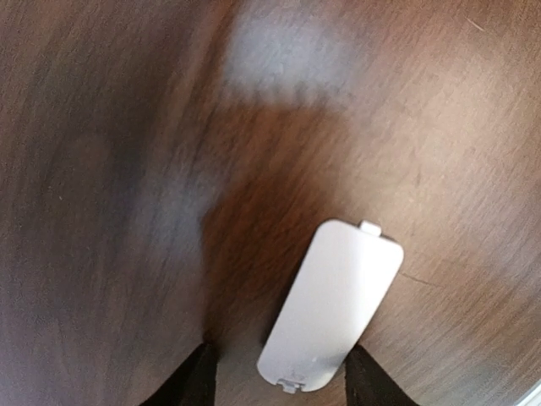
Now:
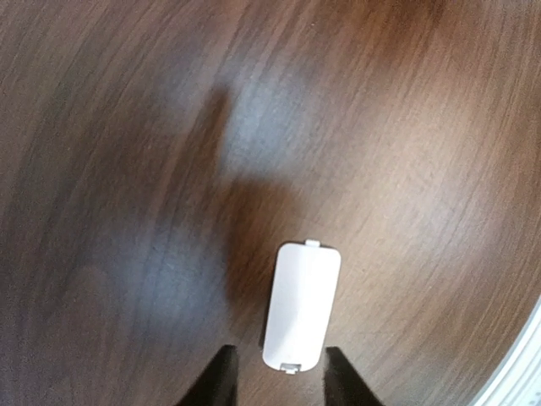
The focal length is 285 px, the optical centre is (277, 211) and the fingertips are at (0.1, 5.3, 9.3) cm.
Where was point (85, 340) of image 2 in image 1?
[75, 264]
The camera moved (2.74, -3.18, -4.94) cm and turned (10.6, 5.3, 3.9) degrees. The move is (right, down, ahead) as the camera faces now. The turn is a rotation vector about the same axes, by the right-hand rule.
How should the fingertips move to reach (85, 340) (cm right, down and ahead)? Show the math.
Match in image 1: (75, 264)
Lens distortion: too large to triangulate
Depth ≈ 12.0 cm
Right of the camera ≈ -10.5 cm
Down from the camera ≈ 7.0 cm
From the fingertips = (right, down, depth) - fingertips = (-10.5, 7.0, 12.0) - (0.1, 5.3, 9.3) = (-10.6, 1.7, 2.7) cm
Would the fingertips close on that exact spot? no
